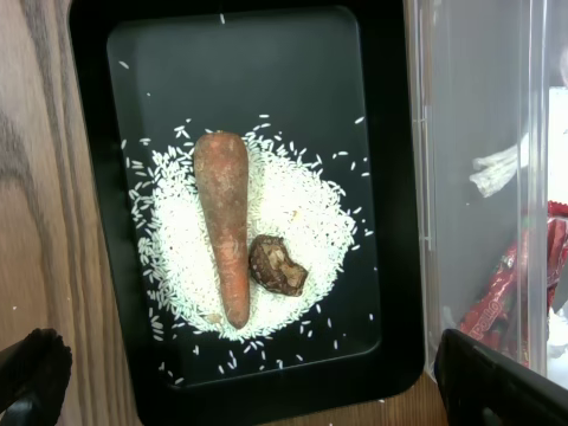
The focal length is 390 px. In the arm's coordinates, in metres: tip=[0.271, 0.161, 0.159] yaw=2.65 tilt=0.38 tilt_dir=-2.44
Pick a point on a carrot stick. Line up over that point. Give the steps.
Carrot stick: pixel (226, 213)
Where the gripper would land: (216, 245)
Gap right in the image ≈ 0.006 m
Gap up in the image ≈ 0.020 m
Image right, in the arm's axes = (cos(yaw), sin(yaw)) = (cos(2.65), sin(2.65)) = (-0.882, 0.472)
Image up, in the arm's axes = (-sin(yaw), cos(yaw)) = (-0.472, -0.882)
Move = gap right * image right + gap up * image up = 0.006 * (-0.882, 0.472) + 0.020 * (-0.472, -0.882) = (-0.015, -0.015) m
Target = tip + move = (0.271, 0.161) + (-0.015, -0.015) = (0.256, 0.146) m
Length of the move = sqrt((-0.015)^2 + (-0.015)^2) = 0.021 m
Lined up before moving (within 0.02 m)? 0.021 >= 0.02, so no
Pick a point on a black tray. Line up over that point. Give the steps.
Black tray: pixel (98, 178)
Where the gripper would land: (216, 245)
Gap right in the image ≈ -0.070 m
Gap up in the image ≈ 0.041 m
Image right, in the arm's axes = (cos(yaw), sin(yaw)) = (cos(2.65), sin(2.65)) = (-0.882, 0.472)
Image up, in the arm's axes = (-sin(yaw), cos(yaw)) = (-0.472, -0.882)
Move = gap right * image right + gap up * image up = -0.070 * (-0.882, 0.472) + 0.041 * (-0.472, -0.882) = (0.042, -0.069) m
Target = tip + move = (0.271, 0.161) + (0.042, -0.069) = (0.313, 0.092) m
Length of the move = sqrt(0.042^2 + (-0.069)^2) = 0.081 m
Lined up before moving (within 0.02 m)? 0.081 >= 0.02, so no
